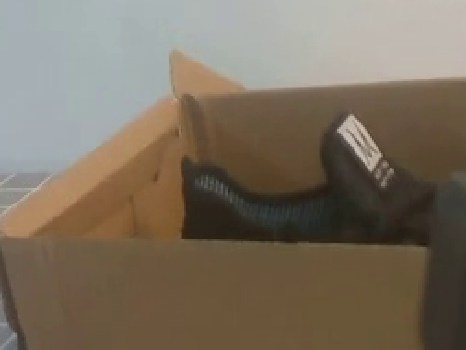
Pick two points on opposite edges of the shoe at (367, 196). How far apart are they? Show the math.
Physical size: about 3.8 cm
Edge pixels: (349, 218), (397, 164)
Size in pixels = sqrt((397 - 349)^2 + (218 - 164)^2) = 72 px
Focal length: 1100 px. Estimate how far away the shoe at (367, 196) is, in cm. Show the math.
Distance from the camera = focal length * physical size / size in pixels = 1100 * 3.8 / 72 = 58.1 cm
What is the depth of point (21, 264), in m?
0.540
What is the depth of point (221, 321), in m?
0.486
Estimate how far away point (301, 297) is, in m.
0.460
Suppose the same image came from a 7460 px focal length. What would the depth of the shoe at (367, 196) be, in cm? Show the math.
Distance from the camera = focal length * physical size / size in pixels = 7460 * 3.8 / 72 = 393.7 cm
